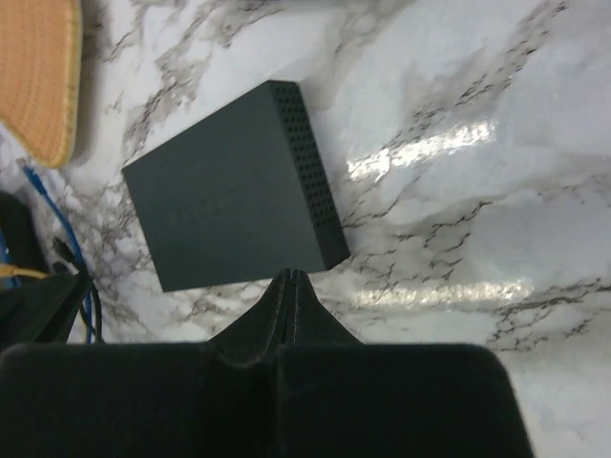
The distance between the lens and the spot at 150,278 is 34.0 centimetres.
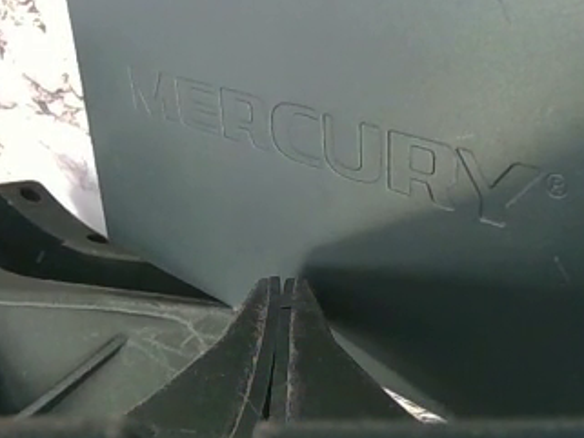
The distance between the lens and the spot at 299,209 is 14.3 centimetres.
